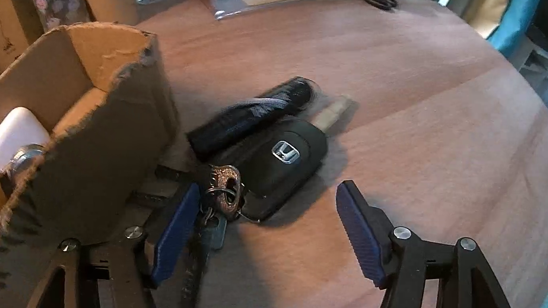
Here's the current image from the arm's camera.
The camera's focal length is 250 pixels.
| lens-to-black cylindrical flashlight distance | 14.3cm. |
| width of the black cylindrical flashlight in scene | 2.1cm. |
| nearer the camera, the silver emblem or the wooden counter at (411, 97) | The silver emblem. |
